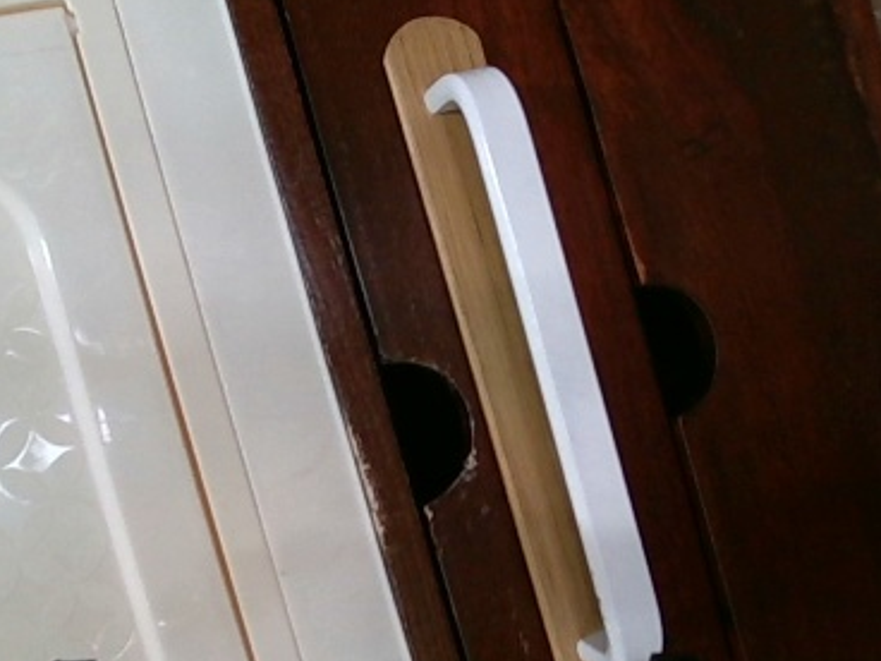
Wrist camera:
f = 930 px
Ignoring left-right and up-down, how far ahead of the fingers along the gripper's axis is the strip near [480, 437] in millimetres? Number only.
103
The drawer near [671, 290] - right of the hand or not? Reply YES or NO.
YES.
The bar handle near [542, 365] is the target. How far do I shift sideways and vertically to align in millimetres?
39 right / 30 up
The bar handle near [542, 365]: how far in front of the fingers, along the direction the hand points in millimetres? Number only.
79
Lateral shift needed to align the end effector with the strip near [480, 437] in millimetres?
25 right
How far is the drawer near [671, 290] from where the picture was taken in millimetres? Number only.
283
